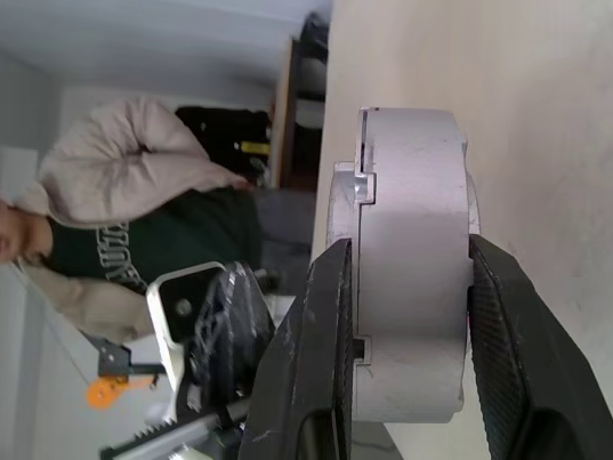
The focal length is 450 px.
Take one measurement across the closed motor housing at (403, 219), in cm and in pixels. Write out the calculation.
Actual size ≈ 7.4 cm
Endpoints: (395, 423), (408, 108)
Apparent size = √((408 - 395)² + (423 - 108)²) = 315 px
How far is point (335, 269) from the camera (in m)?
0.08
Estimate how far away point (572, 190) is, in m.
0.16
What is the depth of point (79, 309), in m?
1.17
